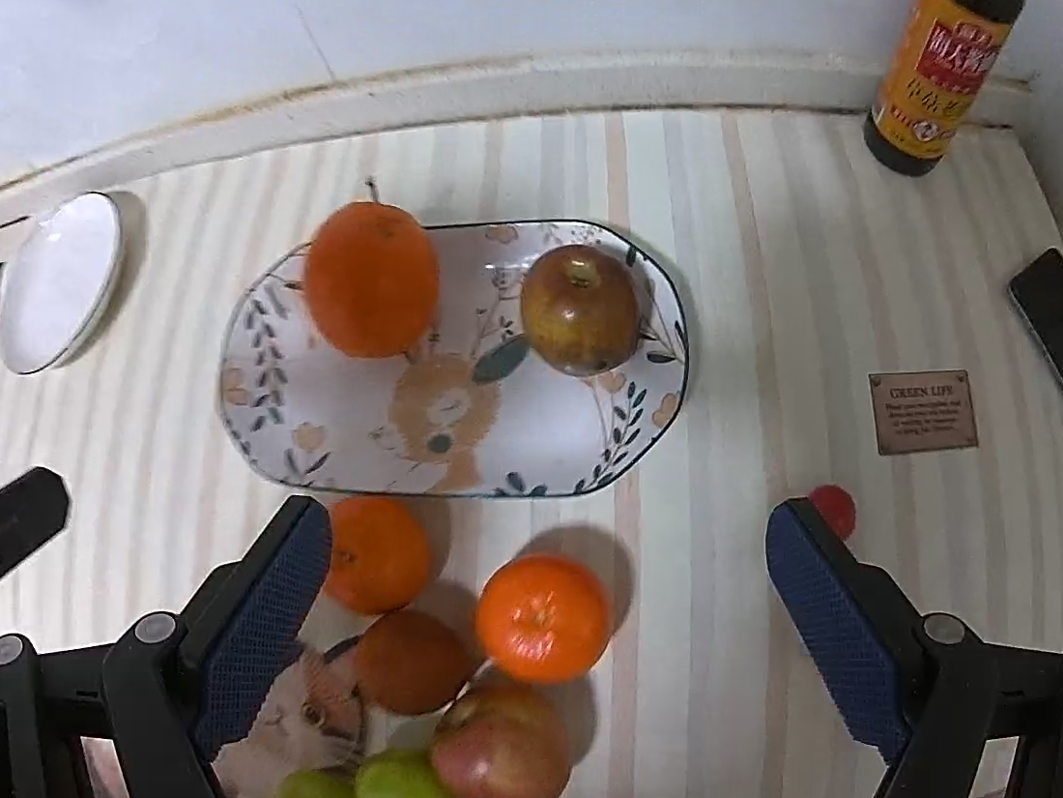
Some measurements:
Where the patterned oval plate @ <320, 380> is the reference, is the empty white plate @ <64, 283> right or left of it in the photo?
Left

What is the camera-frame offset (left/right, up/down, forward/back) of the sauce bottle @ <943, 51> relative to the red apple @ <503, 748>? I need it in cm.
Right: 24.8 centimetres, then up: 34.3 centimetres, then forward: 4.5 centimetres

Which horizontal direction in the frame leads the brownish apple @ <578, 310> to the empty white plate @ <64, 283>?
Left

If the robot picked up the brownish apple @ <578, 310>, which way would it have to carry it in the image to reach the sauce bottle, down or up?
Up

Benchmarked against the empty white plate @ <64, 283>, is the red apple @ <503, 748> farther or closer from the viewer's standpoint?
Closer

Tell me whether the patterned oval plate @ <320, 380> needs to go down or up in the image to reach the sauce bottle.
Up

Is the brownish apple @ <578, 310> narrower than 9.8 centimetres or not? Return a boolean.
True

To bring the empty white plate @ <64, 283> over to the red apple @ <503, 748>, does the robot need to move it down or up in the image?
Down

